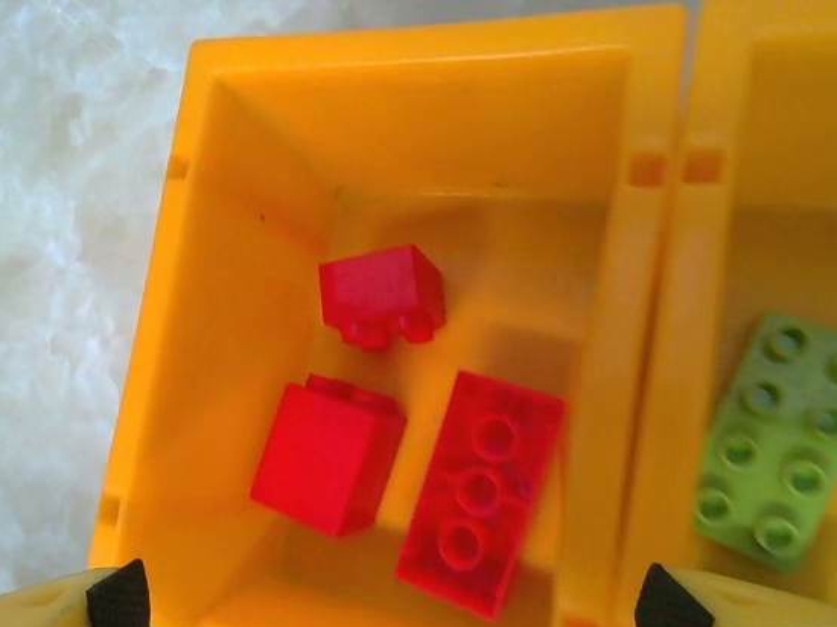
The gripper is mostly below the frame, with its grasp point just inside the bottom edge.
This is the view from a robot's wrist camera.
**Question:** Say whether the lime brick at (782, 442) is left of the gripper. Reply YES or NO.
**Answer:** NO

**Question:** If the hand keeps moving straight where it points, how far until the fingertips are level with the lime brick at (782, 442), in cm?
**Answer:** 6.3 cm or so.

